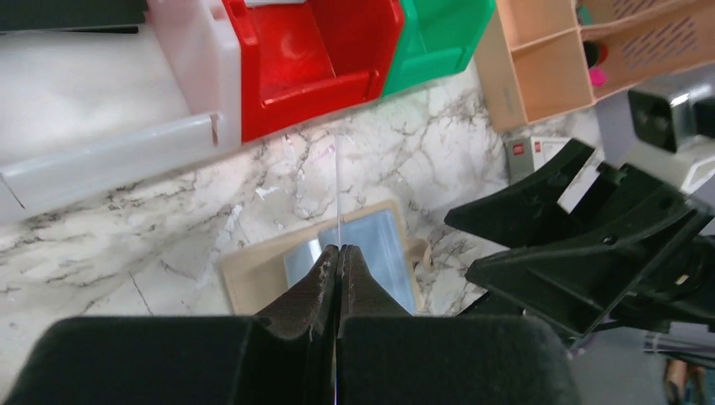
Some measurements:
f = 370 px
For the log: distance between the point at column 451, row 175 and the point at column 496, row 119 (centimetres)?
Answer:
Approx. 10.5 cm
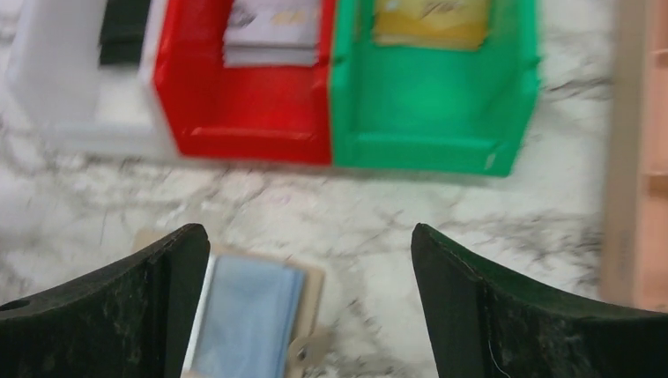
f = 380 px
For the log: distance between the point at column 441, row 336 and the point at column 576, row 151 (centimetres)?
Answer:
Approx. 23.4 cm
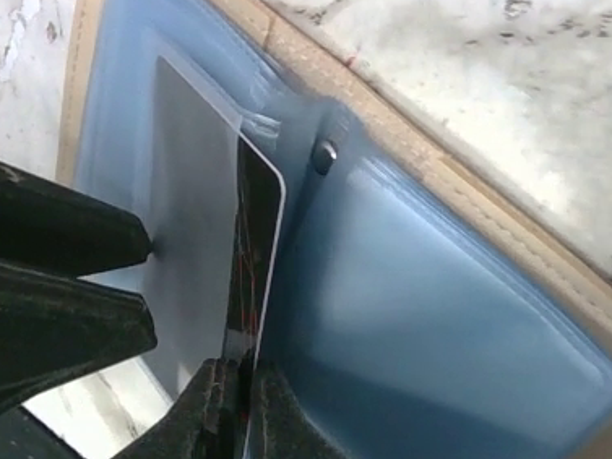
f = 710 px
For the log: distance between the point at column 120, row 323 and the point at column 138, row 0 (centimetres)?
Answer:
Approx. 7.0 cm
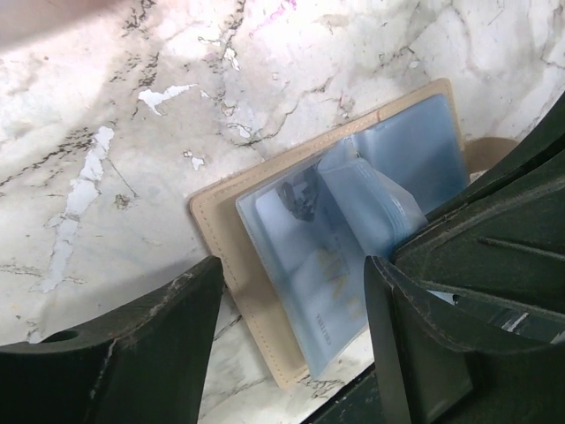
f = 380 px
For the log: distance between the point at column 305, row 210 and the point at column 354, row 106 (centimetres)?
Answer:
Approx. 5.8 cm
